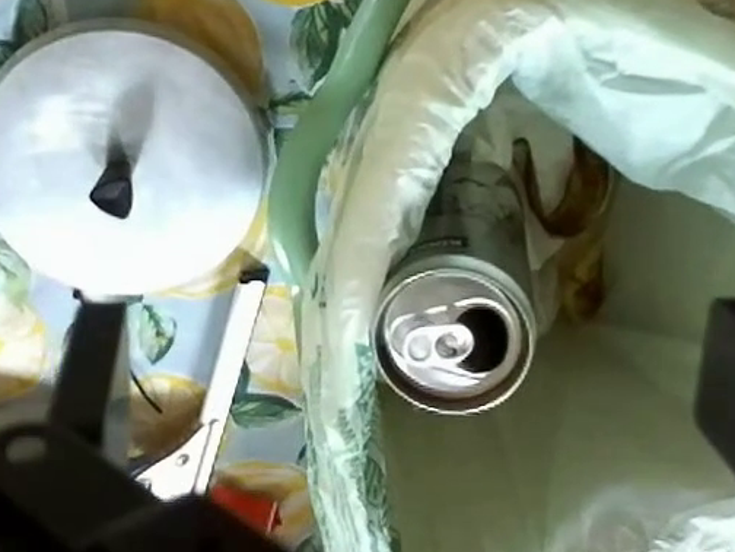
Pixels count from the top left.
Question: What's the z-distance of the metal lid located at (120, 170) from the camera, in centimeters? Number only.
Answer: 51.9

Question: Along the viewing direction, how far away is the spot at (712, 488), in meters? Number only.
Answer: 0.430

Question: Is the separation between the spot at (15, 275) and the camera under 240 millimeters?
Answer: No

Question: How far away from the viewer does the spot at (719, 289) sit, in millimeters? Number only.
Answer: 458

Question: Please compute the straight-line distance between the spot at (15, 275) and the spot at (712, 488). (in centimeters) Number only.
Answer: 37.3

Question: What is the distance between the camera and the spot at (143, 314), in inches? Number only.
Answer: 24.0

